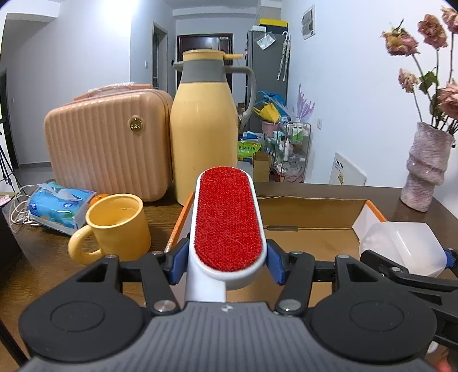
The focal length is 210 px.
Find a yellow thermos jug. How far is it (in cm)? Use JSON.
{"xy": [204, 118], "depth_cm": 36.1}
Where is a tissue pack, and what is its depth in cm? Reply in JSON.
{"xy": [56, 207], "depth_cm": 30.4}
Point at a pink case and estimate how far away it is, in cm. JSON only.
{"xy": [94, 149], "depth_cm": 36.6}
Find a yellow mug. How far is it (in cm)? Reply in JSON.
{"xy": [113, 226], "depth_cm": 25.6}
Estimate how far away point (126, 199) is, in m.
0.33
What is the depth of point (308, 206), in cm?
35.7
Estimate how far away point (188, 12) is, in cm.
312.5
